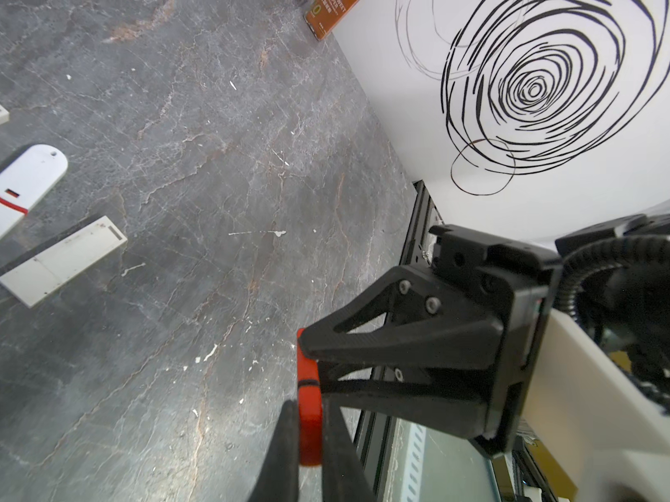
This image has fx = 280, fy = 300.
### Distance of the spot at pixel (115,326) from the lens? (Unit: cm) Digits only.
15.2

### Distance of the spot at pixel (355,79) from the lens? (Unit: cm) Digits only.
54.2

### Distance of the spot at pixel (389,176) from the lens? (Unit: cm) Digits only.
54.4

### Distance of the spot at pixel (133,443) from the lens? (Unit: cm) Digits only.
14.5

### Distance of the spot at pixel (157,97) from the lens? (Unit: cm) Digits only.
21.2

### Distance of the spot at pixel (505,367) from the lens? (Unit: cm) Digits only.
12.6

